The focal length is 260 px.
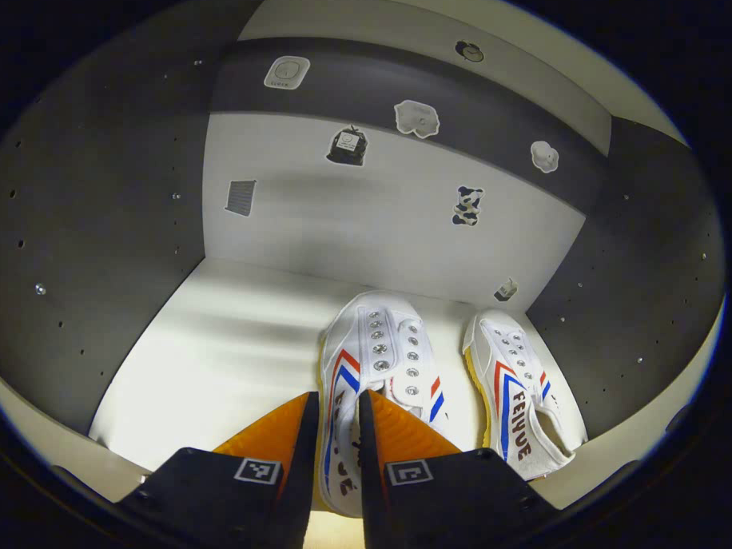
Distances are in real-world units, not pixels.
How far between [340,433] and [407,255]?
0.236 m

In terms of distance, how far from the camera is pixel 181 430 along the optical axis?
4.45 inches

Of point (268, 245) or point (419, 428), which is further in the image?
point (268, 245)

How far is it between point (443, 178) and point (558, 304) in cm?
27.4

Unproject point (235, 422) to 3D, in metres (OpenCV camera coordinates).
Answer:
(-0.093, 0.124, 0.139)

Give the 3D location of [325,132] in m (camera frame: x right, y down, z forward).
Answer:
(-0.035, -0.156, 0.208)

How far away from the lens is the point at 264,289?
0.906 feet

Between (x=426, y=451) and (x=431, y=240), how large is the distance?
0.842ft

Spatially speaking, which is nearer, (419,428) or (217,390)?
(419,428)

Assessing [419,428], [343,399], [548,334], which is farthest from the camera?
[548,334]

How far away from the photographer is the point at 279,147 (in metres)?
0.213

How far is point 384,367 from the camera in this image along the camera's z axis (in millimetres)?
177

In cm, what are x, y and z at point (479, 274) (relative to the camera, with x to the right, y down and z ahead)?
(15.8, 0.0, 33.1)

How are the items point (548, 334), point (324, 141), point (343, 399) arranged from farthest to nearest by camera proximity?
point (548, 334)
point (324, 141)
point (343, 399)

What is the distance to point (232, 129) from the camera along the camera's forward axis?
0.627ft

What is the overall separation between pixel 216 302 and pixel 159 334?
75 mm

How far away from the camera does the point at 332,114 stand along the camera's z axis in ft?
0.643

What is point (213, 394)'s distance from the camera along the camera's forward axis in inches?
5.99

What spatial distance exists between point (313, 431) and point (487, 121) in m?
0.320

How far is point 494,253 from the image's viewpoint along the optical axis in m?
0.308

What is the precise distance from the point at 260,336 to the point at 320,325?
65 millimetres

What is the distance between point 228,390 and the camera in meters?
0.161
